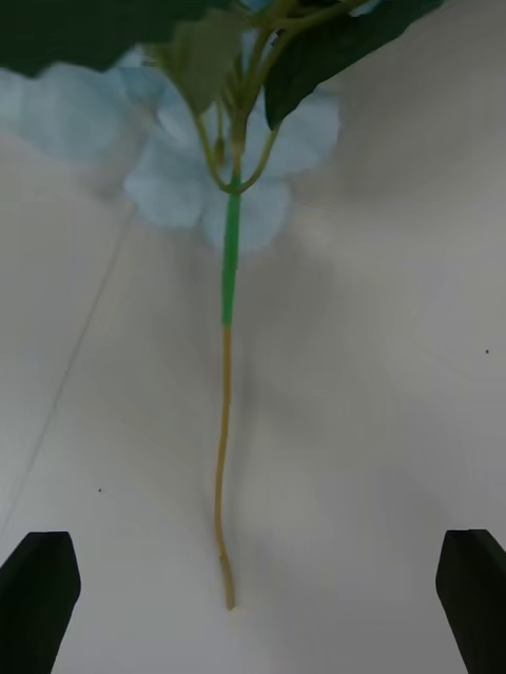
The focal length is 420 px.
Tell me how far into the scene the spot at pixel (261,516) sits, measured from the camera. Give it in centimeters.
~18.8 cm.
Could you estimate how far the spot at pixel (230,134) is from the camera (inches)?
~5.5 in.
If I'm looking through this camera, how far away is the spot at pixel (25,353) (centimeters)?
~20.6 cm.
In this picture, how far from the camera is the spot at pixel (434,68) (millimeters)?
~124 mm.
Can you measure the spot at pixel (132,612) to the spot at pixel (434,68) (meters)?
~0.290 m.
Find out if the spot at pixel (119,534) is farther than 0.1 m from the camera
Yes.
